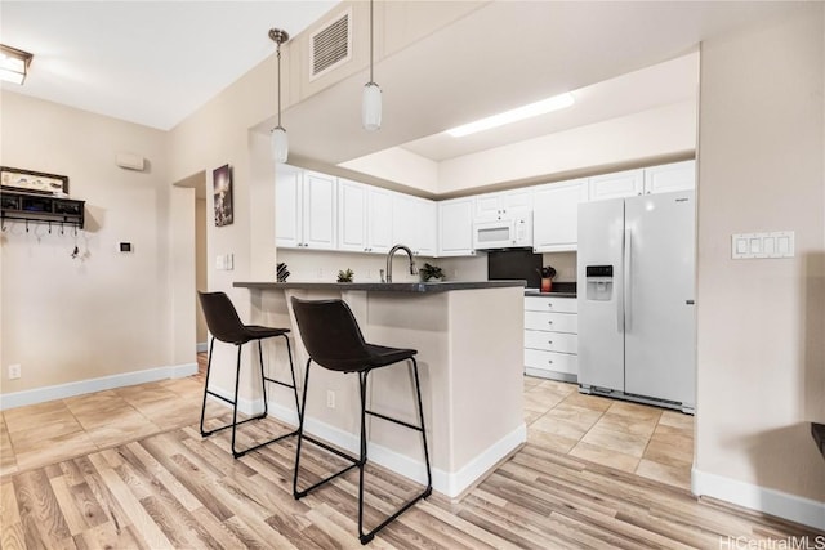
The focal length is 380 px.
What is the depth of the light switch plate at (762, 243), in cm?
163.6
